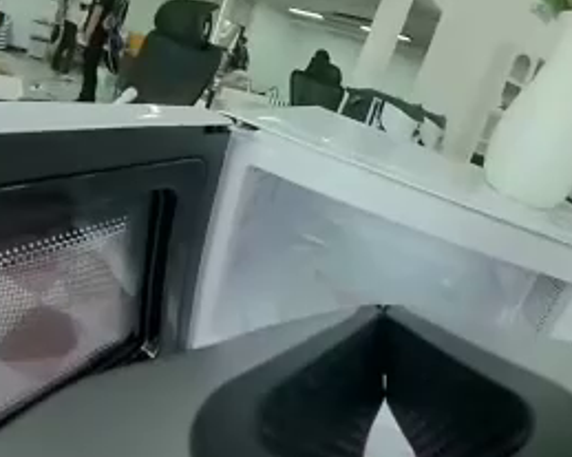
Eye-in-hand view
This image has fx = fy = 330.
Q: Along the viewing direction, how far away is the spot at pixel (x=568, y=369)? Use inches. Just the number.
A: 2.4
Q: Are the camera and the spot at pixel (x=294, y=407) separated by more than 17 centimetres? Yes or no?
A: No.
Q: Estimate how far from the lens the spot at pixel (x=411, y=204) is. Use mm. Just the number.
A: 216
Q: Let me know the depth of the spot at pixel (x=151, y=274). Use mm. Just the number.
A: 249
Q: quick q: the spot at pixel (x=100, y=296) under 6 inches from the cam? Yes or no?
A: No.
